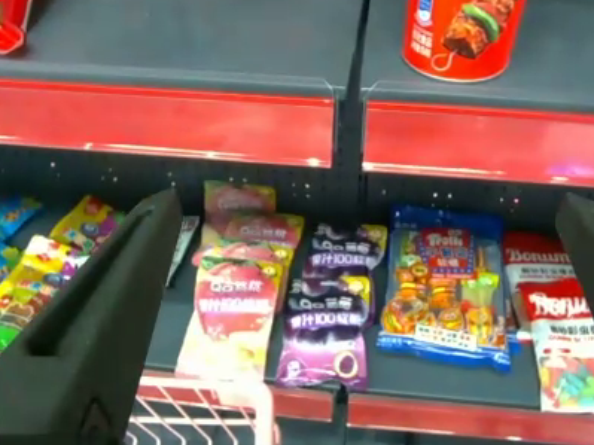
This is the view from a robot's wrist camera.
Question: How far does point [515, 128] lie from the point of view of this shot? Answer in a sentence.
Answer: Relative to the camera, point [515, 128] sits at a depth of 261 millimeters.

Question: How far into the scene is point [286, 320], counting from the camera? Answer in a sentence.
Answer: The depth of point [286, 320] is 628 millimeters.

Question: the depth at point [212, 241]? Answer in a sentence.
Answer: The distance from the camera to point [212, 241] is 708 millimeters.

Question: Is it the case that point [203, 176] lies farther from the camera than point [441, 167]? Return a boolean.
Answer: true

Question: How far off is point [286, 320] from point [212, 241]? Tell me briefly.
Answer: Straight-line distance, point [212, 241] to point [286, 320]: 166 millimeters.

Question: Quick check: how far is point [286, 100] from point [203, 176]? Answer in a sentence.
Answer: A string stretched from point [286, 100] to point [203, 176] would measure 530 millimeters.

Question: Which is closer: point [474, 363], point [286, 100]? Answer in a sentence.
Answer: Between point [286, 100] and point [474, 363], the nearer to the camera turns out to be point [286, 100].

